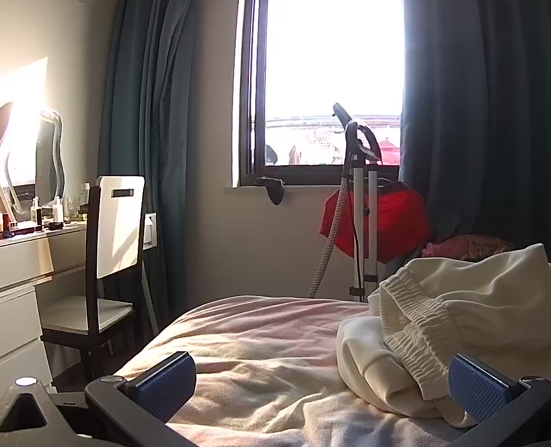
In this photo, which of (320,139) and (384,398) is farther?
(320,139)

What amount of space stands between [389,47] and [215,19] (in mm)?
915

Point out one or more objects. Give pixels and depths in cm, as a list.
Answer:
- chair [110, 264]: 133.5 cm

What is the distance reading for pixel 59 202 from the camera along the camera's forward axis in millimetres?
1504

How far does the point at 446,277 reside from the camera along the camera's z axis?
462mm

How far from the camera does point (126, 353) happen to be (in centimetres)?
190.5

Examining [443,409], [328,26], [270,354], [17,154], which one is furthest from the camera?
[328,26]

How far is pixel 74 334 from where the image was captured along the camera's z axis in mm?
1249

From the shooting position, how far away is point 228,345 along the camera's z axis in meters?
0.552

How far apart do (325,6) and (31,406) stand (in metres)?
2.141

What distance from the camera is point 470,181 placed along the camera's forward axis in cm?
152.9

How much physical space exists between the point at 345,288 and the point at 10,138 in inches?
62.37

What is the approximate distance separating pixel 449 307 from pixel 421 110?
137.6 centimetres

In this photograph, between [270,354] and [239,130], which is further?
[239,130]

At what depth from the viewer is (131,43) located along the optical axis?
1863 mm

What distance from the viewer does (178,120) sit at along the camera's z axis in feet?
6.179

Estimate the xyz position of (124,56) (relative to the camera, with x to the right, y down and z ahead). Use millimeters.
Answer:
(-830, -911, 1882)

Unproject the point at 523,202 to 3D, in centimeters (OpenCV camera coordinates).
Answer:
(109.1, -11.8, 149.3)
